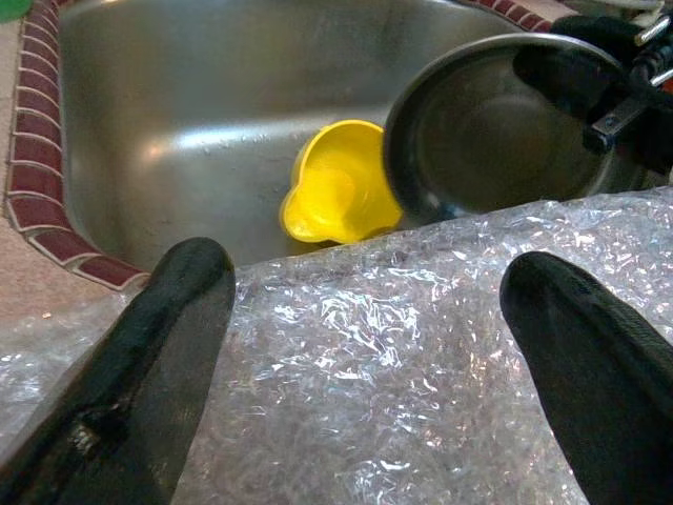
Q1. What's the straight distance from the spot at 210,136 over to the spot at 311,476? Use mm.
A1. About 387 mm, straight-line.

Q2. what is distance of the spot at 5,102 to the camera
Use mm.
A2. Close to 188 mm.

Q3. In the actual world, the spot at 538,325 is how far from the spot at 5,102? Use mm.
A3. Around 230 mm, point to point.

